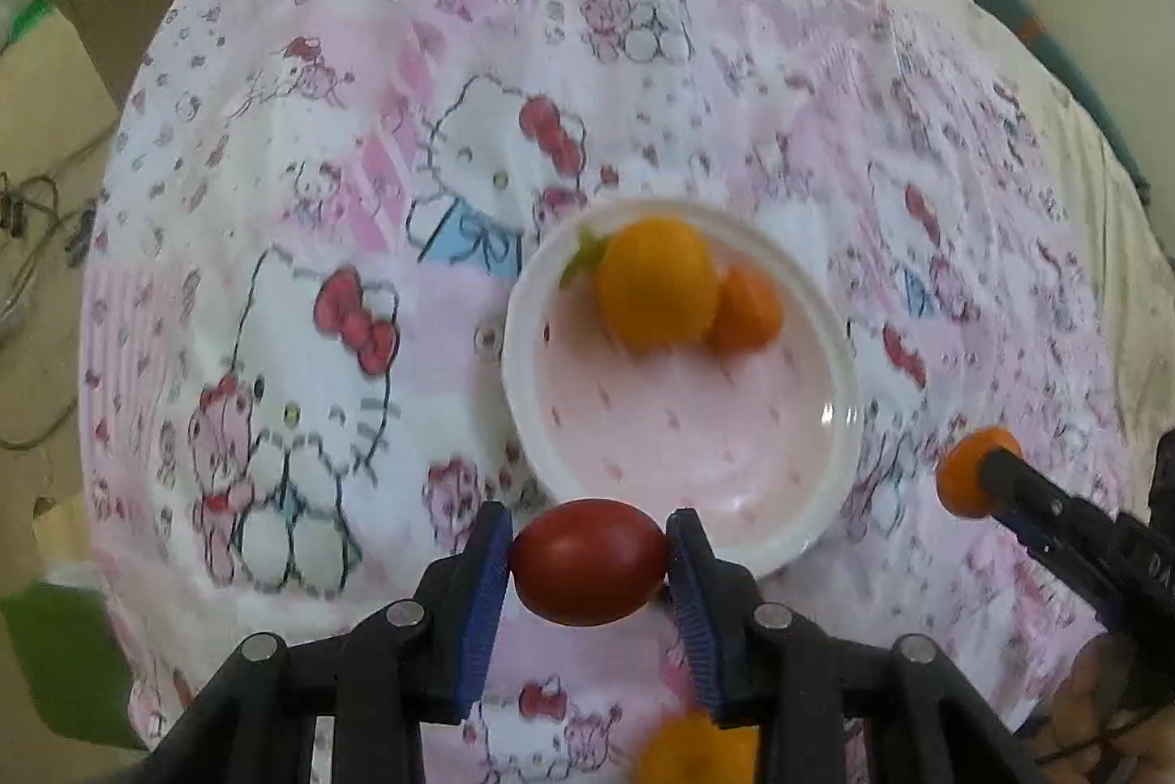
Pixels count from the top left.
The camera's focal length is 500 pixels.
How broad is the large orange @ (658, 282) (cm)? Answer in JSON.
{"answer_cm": 5.7}

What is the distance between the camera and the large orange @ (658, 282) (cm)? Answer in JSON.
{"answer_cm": 20.6}

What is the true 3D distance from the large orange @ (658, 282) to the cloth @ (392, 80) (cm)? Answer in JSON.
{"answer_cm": 19.0}

